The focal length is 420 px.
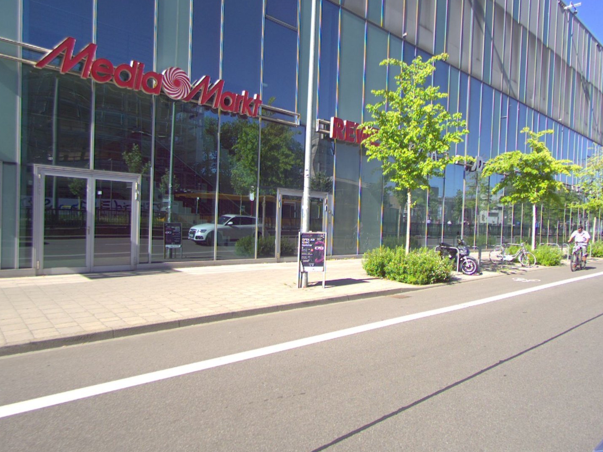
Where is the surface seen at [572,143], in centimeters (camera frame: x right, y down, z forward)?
(2092, -616, 3323)

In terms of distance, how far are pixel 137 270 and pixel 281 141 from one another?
8.80 meters

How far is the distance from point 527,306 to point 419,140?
5637 mm

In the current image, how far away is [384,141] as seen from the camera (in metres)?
13.3

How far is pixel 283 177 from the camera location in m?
17.2

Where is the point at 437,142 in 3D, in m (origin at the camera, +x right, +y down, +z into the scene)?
(3.72, -2.20, 11.63)

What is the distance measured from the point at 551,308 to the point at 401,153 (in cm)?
514

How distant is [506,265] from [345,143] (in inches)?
307

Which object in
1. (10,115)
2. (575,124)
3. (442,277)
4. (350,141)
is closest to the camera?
(10,115)

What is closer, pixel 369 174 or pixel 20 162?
pixel 20 162

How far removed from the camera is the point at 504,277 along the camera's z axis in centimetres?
1346

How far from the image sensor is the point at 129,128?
10532mm

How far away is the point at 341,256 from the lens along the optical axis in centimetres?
1594

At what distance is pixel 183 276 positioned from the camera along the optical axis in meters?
10.00

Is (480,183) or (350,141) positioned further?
(480,183)

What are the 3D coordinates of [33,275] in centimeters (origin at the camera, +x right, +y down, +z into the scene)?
(-598, 107, 906)

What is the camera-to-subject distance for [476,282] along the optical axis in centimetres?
1212

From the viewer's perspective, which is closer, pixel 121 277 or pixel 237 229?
pixel 121 277

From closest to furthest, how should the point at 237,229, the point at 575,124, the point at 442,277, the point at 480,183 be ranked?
the point at 442,277, the point at 237,229, the point at 480,183, the point at 575,124

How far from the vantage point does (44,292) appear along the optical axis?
24.6 feet

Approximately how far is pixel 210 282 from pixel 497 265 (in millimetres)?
11890

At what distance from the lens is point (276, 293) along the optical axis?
8.65 m

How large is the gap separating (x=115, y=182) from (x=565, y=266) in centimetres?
1745
